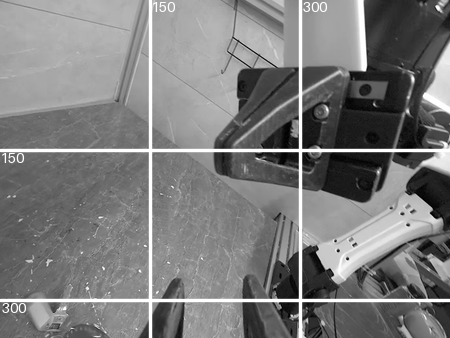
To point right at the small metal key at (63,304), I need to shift 21.5 cm to the left and 22.2 cm down.
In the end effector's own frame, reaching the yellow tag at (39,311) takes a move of 23.7 cm to the left, 21.2 cm down and 12.6 cm forward.
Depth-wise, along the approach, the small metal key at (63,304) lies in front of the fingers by 14.0 cm.
